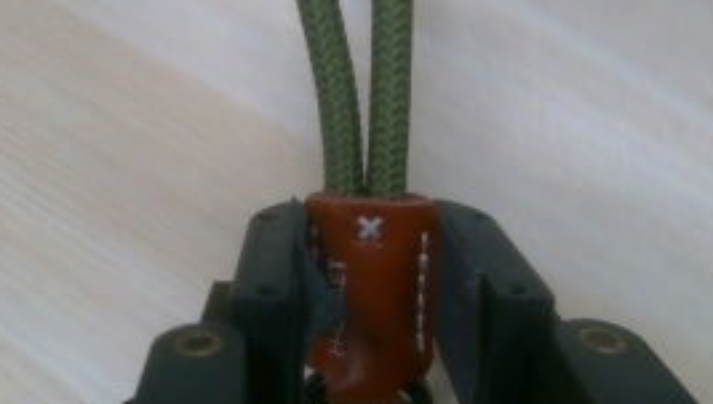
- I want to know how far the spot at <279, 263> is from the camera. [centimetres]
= 7.5
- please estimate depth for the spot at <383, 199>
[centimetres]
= 8.3
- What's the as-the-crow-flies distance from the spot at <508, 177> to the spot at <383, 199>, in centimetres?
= 5.1
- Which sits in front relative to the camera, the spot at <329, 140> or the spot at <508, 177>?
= spot at <329, 140>
